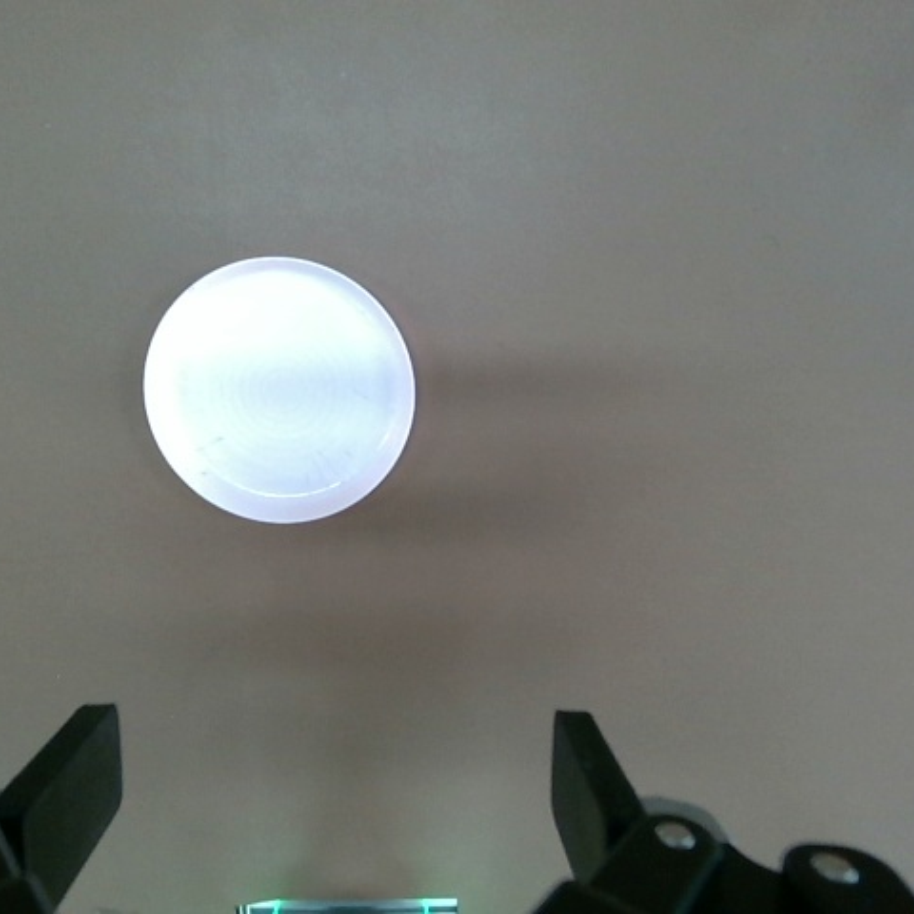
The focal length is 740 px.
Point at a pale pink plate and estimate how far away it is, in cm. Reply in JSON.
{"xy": [280, 389], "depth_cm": 52.0}
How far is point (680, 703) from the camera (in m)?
0.60
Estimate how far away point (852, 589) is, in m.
0.57
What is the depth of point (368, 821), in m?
0.62
